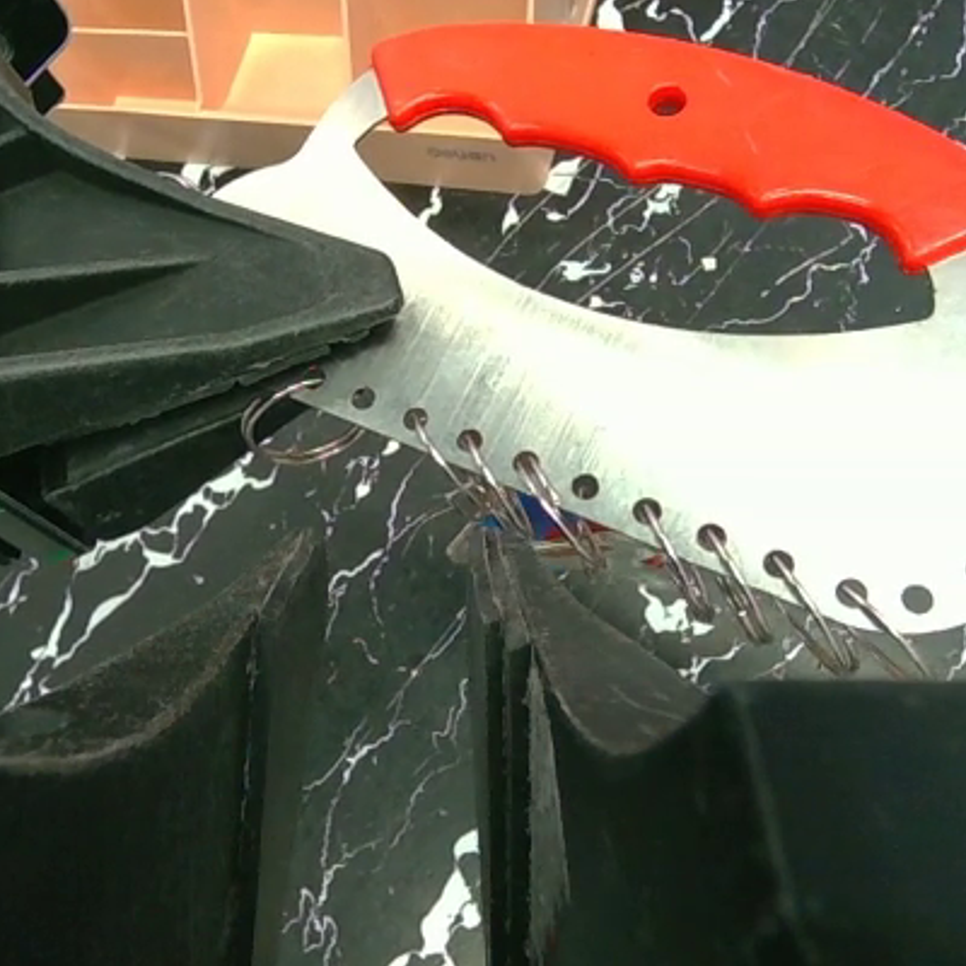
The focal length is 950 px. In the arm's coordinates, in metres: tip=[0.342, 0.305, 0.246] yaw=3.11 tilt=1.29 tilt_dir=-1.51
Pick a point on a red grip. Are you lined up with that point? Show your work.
Red grip: at (774, 138)
Where the gripper would land if lowered vertically: (594, 707)
Gap right in the picture ≈ 0.065 m
Gap up in the picture ≈ 0.064 m
Picture right, in the arm's axes = (cos(yaw), sin(yaw)) = (cos(3.11), sin(3.11)) = (-1.000, 0.032)
Picture up, in the arm's axes = (-sin(yaw), cos(yaw)) = (-0.032, -1.000)
Move = gap right × picture right + gap up × picture up = 0.065 × (-1.000, 0.032) + 0.064 × (-0.032, -1.000) = (-0.067, -0.062) m
Target = tip + move = (0.342, 0.305) + (-0.067, -0.062) = (0.275, 0.243) m
Distance to move = √((-0.067)² + (-0.062)²) = 0.091 m
Lined up (within 0.02 m)? 0.091 ≥ 0.02, so no
